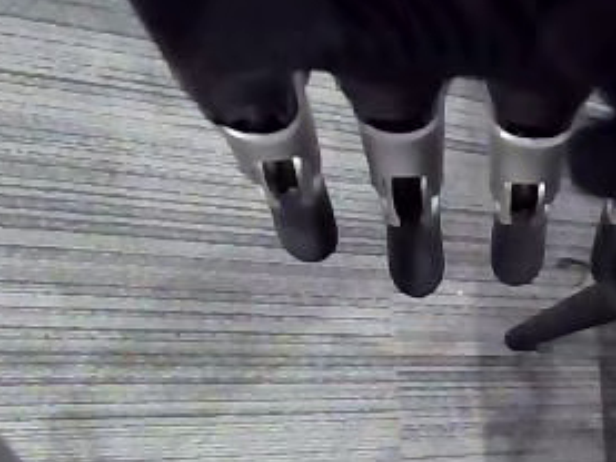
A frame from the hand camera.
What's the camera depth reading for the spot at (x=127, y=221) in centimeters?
61cm.
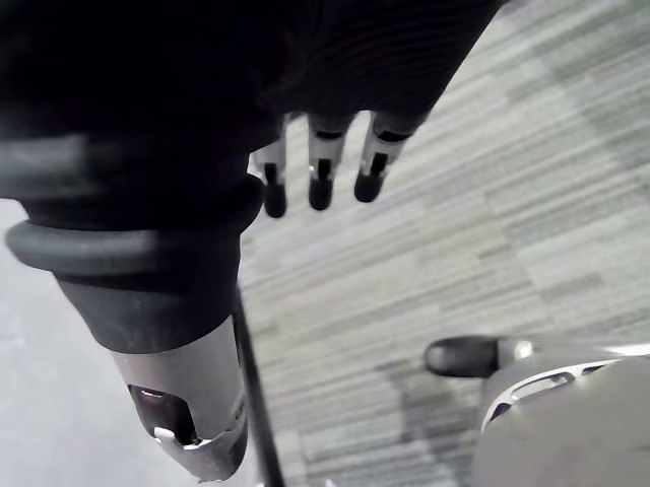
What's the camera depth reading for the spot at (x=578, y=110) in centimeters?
54cm.
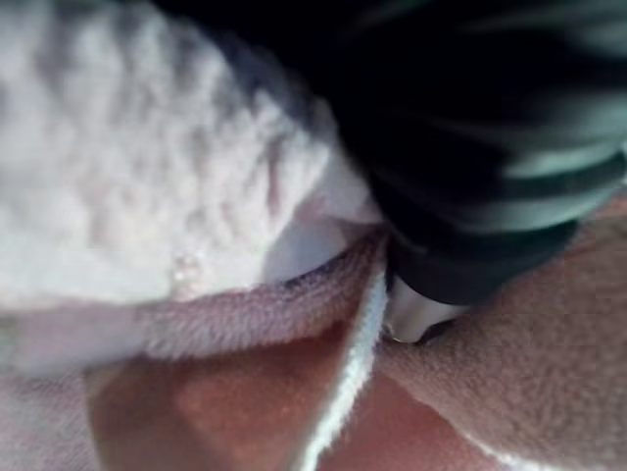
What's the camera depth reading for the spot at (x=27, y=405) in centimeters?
9cm.
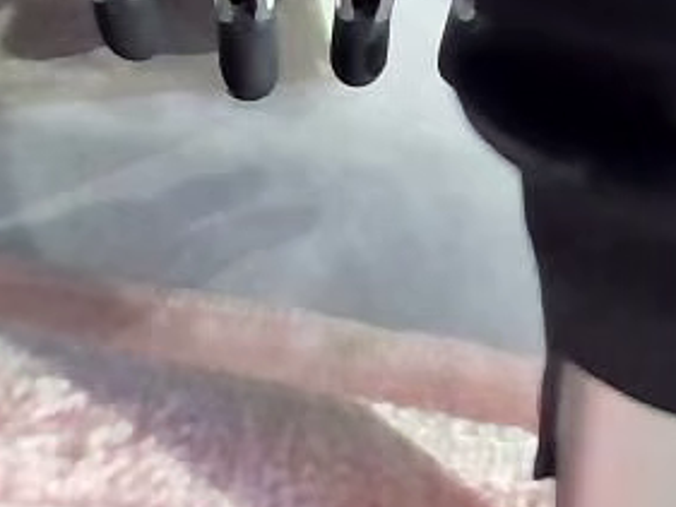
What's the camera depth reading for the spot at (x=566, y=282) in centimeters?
8cm.
